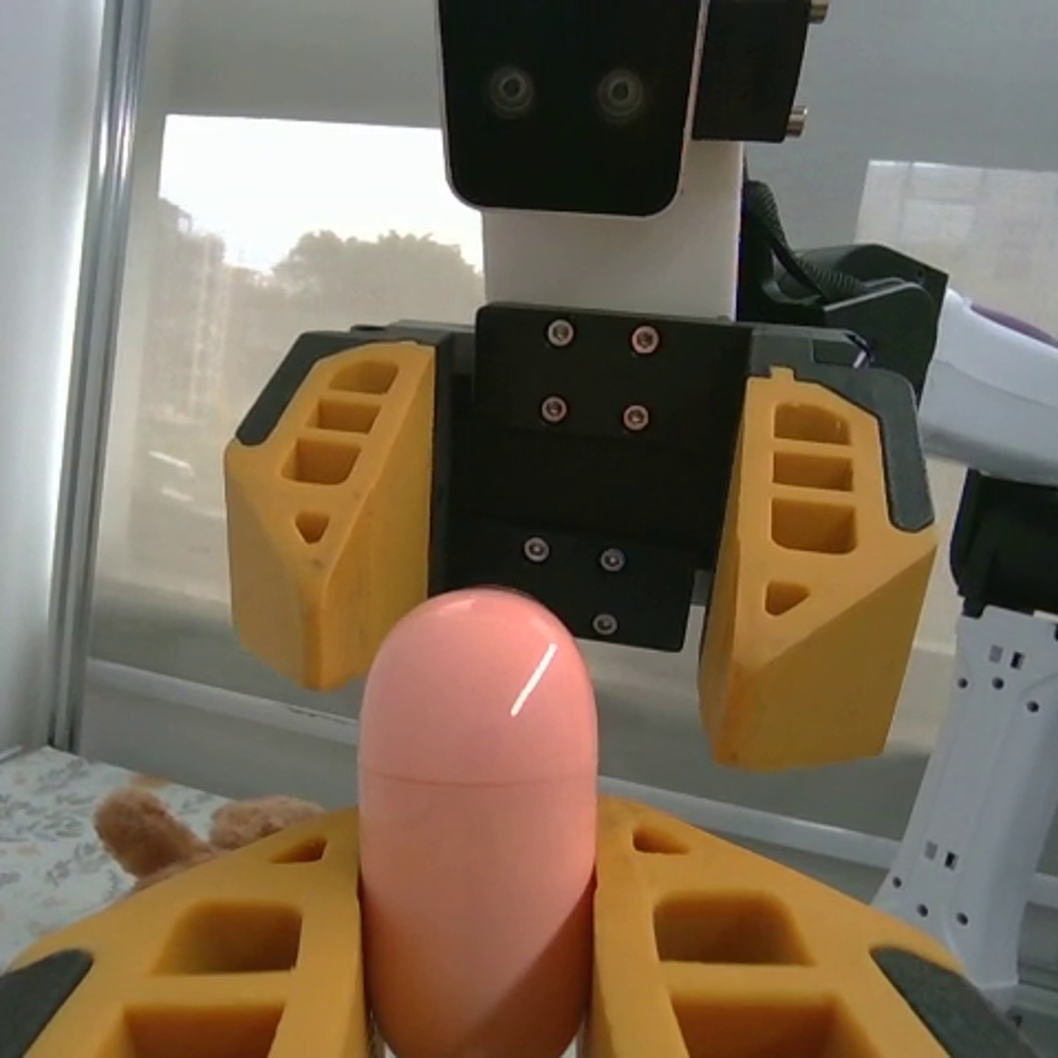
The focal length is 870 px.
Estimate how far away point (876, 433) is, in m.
0.127
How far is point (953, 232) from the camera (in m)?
0.755
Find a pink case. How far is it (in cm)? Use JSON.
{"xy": [477, 761], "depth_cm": 6.8}
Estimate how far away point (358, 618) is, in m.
0.122
